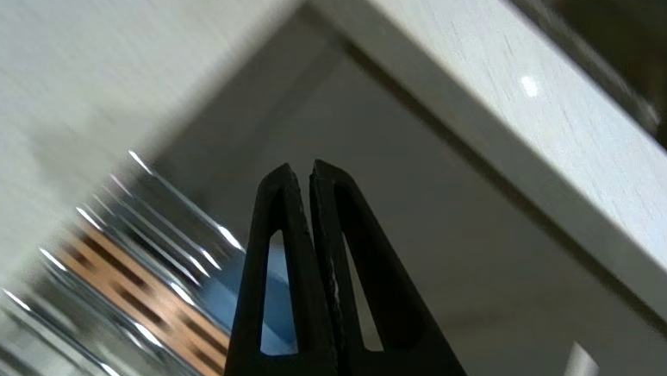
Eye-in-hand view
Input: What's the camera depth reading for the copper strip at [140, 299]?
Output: 55.3 centimetres.
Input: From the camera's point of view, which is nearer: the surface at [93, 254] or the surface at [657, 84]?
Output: The surface at [93, 254].
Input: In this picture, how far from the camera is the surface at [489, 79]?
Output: 44.9 centimetres.
